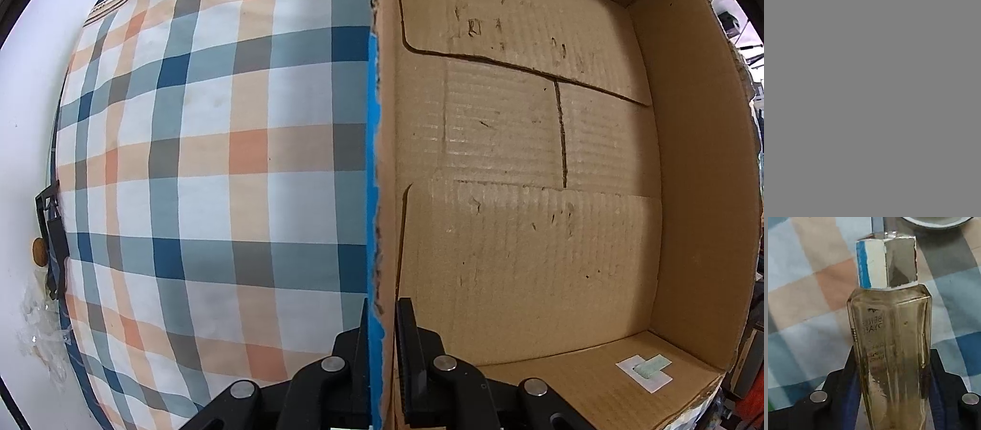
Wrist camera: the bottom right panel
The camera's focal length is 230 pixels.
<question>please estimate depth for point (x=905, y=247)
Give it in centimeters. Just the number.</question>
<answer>8.4</answer>
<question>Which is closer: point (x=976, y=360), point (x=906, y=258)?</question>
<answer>point (x=906, y=258)</answer>
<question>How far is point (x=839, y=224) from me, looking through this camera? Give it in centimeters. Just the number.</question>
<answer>11.9</answer>
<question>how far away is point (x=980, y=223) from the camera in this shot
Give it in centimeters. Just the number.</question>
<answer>10.6</answer>
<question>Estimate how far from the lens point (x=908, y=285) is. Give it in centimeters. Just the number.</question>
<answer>8.9</answer>
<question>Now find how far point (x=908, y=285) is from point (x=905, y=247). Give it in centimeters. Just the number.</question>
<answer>1.5</answer>
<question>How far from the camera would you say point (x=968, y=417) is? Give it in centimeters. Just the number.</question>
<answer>6.9</answer>
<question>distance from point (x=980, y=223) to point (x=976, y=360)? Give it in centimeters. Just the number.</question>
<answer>7.8</answer>
